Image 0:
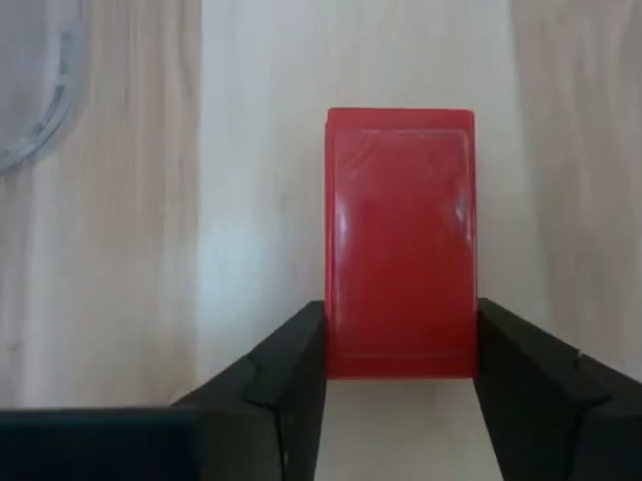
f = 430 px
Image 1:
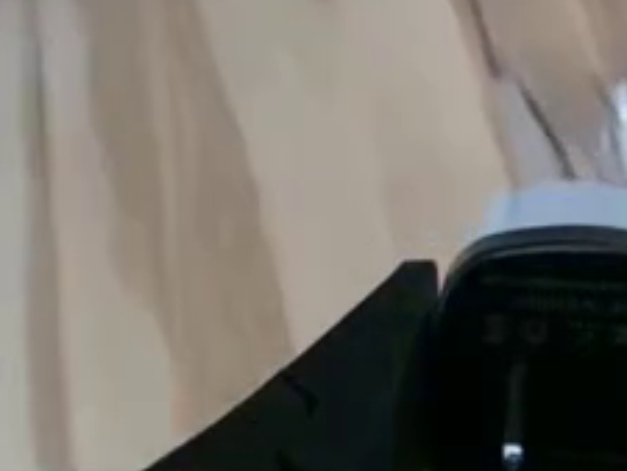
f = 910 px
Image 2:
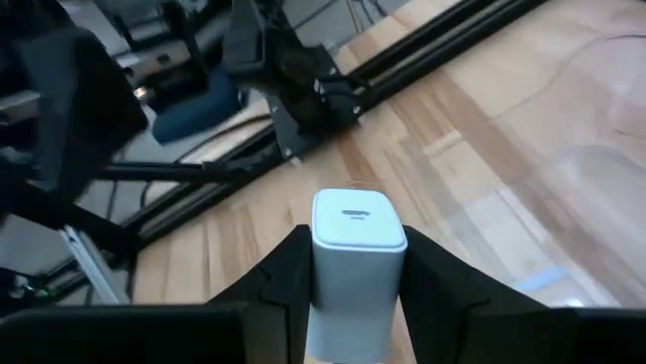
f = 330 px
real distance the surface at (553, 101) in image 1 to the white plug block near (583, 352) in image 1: 22.3 centimeters
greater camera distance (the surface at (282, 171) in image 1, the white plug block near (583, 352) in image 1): The surface at (282, 171) in image 1
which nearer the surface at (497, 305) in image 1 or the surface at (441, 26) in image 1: The surface at (497, 305) in image 1
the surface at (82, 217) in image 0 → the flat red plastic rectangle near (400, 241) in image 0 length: 9.4 centimeters
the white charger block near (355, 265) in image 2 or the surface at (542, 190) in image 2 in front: The white charger block near (355, 265) in image 2
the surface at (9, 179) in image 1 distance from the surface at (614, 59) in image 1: 24.3 centimeters
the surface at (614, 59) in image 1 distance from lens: 28.1 centimeters
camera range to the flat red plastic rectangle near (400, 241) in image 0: 9.5 centimeters
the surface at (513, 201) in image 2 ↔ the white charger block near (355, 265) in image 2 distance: 25.8 centimeters
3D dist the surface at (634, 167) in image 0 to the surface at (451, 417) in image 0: 9.4 centimeters
